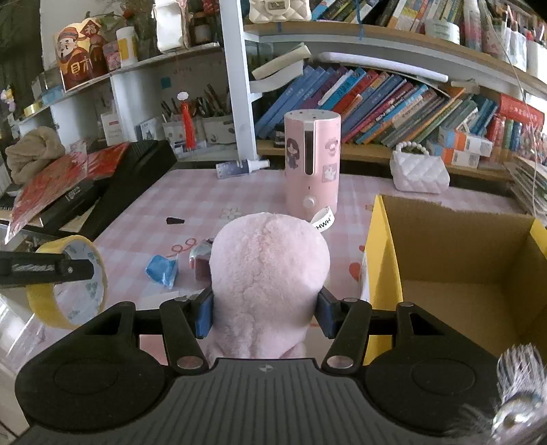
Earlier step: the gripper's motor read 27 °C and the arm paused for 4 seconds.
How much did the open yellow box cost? Can't tell from the photo.
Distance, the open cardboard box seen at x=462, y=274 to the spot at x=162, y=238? 44.7 cm
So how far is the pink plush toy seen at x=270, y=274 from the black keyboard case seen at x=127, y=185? 50.3 cm
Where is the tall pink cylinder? It is standing on the table, in front of the shelves of books.
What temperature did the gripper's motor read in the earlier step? 27 °C
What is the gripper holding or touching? A pale pink, crinkled, rounded object.
